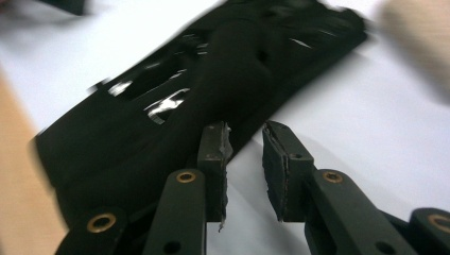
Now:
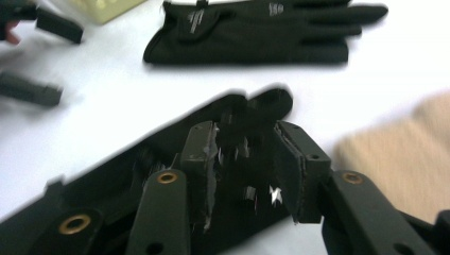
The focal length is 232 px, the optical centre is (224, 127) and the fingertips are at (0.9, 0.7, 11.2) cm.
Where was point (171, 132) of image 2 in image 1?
[213, 14]
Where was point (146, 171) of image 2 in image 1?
[193, 50]
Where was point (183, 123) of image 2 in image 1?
[223, 8]
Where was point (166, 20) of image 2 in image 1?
out of view
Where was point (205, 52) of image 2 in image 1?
out of view
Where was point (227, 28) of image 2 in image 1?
out of view
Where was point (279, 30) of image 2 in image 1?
out of view
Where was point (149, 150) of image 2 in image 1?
[193, 34]
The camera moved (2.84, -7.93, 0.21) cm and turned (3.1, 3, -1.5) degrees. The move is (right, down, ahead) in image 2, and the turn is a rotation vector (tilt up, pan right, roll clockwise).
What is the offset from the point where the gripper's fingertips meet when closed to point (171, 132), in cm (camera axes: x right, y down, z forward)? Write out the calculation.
In image 1: (213, 14)
Lens distortion: small
Corrected for the turn = (213, 14) rotated by (-3.1, -3, 1.5) degrees = (204, 28)
Parallax in y = 28 - 132 = -104 px
Pixels from centre = 28 - 127 = -99 px
Depth = (focal length * move down - pixels from centre * move ahead) / parallax = (232 * (-7.93) - (-99) * 0.21) / (-104) = (-1839.76 - (-20.79)) / (-104) = -1818.97 / (-104) = 17.5 cm
Right of the camera = (x - centre x) * depth / focal length = (171 - 224) * 17.5 / 232 = -4.0 cm
Down from the camera = (y - centre y) * depth / focal length = (132 - 127) * 17.5 / 232 = 0.4 cm
Offset = (right, down, depth) - fingertips = (-4.0, 0.4, 17.5) - (0.9, 0.7, 11.2) = (-4.9, -0.3, 6.3) cm
Between the fingers? no
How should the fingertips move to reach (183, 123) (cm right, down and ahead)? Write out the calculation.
In image 1: (223, 8)
Lens distortion: small
Corrected for the turn = (223, 8) rotated by (-3.1, -3, 1.5) degrees = (214, 23)
Parallax in y = 23 - 123 = -100 px
Pixels from centre = 23 - 127 = -104 px
Depth = (focal length * move down - pixels from centre * move ahead) / parallax = (232 * (-7.93) - (-104) * 0.21) / (-100) = (-1839.76 - (-21.84)) / (-100) = -1817.92 / (-100) = 18.2 cm
Right of the camera = (x - centre x) * depth / focal length = (183 - 224) * 18.2 / 232 = -3.2 cm
Down from the camera = (y - centre y) * depth / focal length = (123 - 127) * 18.2 / 232 = -0.3 cm
Offset = (right, down, depth) - fingertips = (-3.2, -0.3, 18.2) - (0.9, 0.7, 11.2) = (-4.1, -1.0, 7.0) cm
Between the fingers? no
